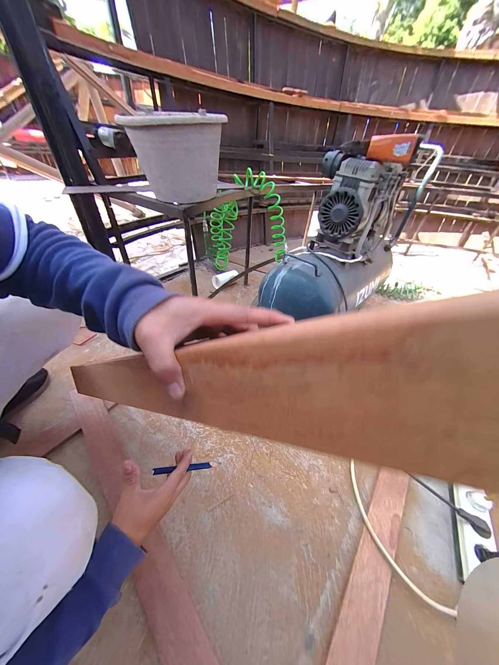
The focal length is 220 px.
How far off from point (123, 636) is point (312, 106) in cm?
227.4

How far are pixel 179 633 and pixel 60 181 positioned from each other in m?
2.165

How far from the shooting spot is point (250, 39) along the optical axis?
1.256 metres

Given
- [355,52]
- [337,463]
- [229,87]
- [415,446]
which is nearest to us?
[415,446]

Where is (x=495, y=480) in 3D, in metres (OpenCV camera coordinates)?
(0.081, 0.049, 0.073)

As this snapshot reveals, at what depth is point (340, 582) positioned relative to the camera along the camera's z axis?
43.1cm

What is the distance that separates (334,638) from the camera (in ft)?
1.232

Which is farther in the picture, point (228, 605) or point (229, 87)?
point (229, 87)

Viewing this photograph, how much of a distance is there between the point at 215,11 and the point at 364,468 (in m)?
2.096

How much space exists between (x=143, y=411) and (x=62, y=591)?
0.466 m

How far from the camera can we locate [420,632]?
0.396m

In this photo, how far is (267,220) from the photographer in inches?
62.72

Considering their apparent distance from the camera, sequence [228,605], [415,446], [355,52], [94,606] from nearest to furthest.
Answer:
[415,446], [94,606], [228,605], [355,52]

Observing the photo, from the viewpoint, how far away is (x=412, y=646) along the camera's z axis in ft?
1.264

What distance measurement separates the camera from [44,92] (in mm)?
652

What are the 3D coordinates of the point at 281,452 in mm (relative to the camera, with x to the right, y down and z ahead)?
(85, 324, 600)

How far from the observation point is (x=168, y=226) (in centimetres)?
114.8

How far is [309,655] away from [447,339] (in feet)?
2.016

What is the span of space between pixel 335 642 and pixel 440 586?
24.2cm

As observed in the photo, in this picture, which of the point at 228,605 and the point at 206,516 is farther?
the point at 206,516

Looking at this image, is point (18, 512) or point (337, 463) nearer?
point (18, 512)

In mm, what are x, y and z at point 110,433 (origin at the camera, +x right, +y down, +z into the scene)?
(-364, 266, 582)

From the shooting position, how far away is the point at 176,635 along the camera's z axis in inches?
13.95
